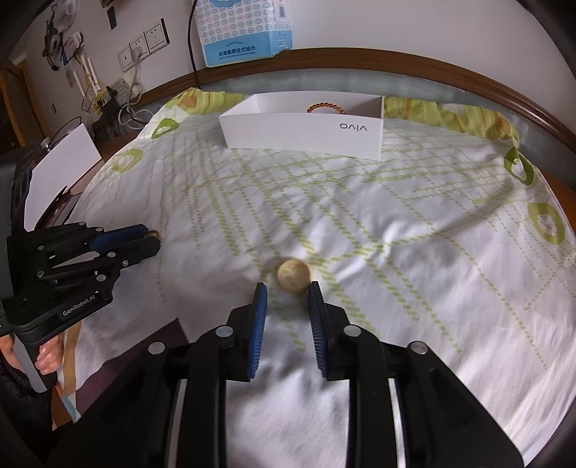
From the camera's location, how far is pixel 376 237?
0.143 metres

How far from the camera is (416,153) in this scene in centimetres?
20.5

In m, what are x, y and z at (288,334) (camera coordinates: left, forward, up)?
(-0.001, 0.112, -0.054)

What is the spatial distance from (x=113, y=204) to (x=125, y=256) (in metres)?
0.173

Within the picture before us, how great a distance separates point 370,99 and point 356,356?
0.922ft

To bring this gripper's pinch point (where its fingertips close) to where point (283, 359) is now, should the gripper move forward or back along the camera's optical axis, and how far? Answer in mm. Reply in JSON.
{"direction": "back", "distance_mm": 27}

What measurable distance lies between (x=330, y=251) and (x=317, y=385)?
0.084m

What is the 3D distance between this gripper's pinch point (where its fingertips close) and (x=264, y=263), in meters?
0.029

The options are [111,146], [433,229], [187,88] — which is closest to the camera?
[433,229]

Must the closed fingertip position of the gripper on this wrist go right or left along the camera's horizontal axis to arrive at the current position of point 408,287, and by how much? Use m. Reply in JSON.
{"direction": "right", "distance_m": 0.073}

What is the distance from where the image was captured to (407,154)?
20.5 cm

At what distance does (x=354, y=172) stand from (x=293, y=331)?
0.149m

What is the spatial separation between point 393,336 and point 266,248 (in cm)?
10.0

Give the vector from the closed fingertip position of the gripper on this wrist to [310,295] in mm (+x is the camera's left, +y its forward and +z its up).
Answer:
(-12, -17, 5)

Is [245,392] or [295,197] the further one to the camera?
[295,197]

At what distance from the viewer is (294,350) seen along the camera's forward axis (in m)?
0.106

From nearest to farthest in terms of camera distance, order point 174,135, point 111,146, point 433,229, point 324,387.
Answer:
point 324,387 → point 433,229 → point 174,135 → point 111,146

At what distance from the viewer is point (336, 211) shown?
164 mm

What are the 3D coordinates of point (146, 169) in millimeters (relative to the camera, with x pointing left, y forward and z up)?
(214, 280, 102)

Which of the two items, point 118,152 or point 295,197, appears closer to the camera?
point 295,197

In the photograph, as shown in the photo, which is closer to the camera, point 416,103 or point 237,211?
point 237,211

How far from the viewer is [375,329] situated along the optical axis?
0.107m

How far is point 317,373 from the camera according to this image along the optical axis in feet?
0.310

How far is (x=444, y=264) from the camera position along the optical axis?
11.8 centimetres

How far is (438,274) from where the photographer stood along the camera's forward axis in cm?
11.5

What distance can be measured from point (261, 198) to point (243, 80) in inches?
14.15

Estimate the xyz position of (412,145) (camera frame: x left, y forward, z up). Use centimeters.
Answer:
(-14.8, 21.5, 10.6)
